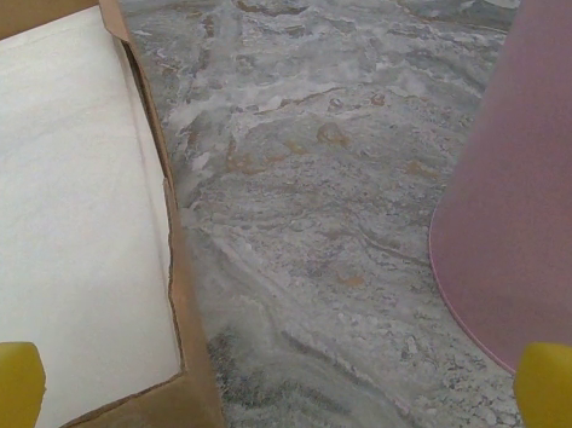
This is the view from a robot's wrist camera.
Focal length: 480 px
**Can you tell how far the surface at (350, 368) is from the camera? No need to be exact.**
16 cm

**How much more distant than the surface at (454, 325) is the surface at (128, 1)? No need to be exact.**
13 cm

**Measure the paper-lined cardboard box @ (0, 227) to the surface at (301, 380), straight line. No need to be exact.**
12 cm

